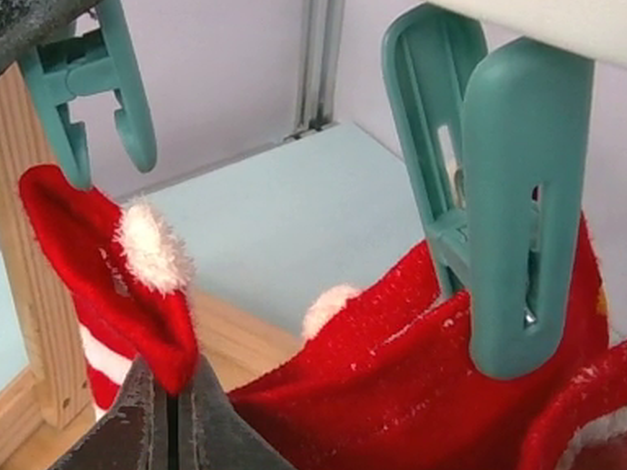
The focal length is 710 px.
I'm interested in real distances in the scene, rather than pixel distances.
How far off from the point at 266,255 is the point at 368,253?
3.61 inches

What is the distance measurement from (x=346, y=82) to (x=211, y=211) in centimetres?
22.9

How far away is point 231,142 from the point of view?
826 millimetres

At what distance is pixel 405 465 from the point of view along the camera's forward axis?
14.9 centimetres

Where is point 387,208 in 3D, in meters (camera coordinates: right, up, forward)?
(0.068, 0.025, 0.711)

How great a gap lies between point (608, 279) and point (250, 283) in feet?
0.94

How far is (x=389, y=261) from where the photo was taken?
2.163 feet

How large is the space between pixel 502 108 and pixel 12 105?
296 millimetres

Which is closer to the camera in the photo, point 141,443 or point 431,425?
point 141,443

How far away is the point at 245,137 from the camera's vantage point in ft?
2.74

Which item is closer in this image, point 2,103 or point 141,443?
point 141,443

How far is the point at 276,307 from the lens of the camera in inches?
23.85

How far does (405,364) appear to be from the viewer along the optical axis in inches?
5.88

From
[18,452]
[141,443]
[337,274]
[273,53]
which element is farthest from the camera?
[273,53]

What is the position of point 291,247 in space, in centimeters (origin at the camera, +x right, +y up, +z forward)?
(-2.3, -1.2, 66.3)

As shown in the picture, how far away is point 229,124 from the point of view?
0.81 meters

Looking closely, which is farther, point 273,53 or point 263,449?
point 273,53

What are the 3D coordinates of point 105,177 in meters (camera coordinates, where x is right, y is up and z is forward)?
(-0.221, 0.062, 0.728)

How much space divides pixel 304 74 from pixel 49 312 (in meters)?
0.49

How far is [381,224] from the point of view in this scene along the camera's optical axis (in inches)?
27.34

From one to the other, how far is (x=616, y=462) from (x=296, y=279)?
48.3 cm

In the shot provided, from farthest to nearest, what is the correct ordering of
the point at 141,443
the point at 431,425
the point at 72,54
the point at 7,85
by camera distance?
1. the point at 7,85
2. the point at 431,425
3. the point at 72,54
4. the point at 141,443

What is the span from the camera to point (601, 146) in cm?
58.0
